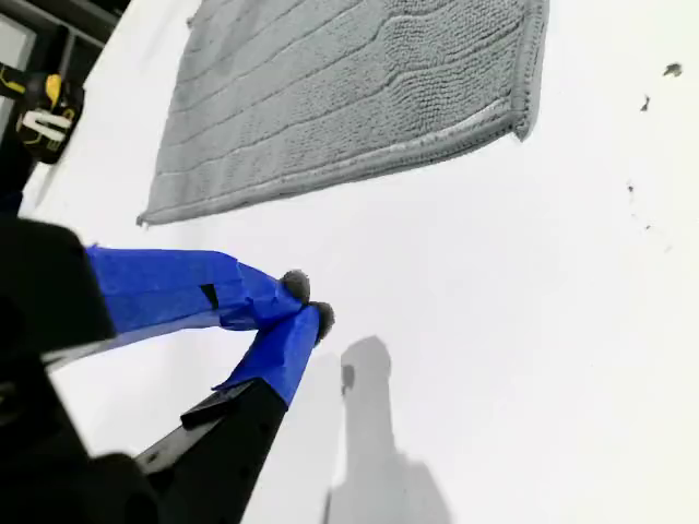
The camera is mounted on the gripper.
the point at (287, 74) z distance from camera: 0.234 meters.
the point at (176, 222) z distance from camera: 0.286 meters.
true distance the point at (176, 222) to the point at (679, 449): 0.261 meters.
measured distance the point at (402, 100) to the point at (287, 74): 0.089 meters.
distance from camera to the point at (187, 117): 0.313 meters.
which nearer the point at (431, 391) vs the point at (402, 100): The point at (431, 391).
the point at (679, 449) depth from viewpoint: 0.088 meters.
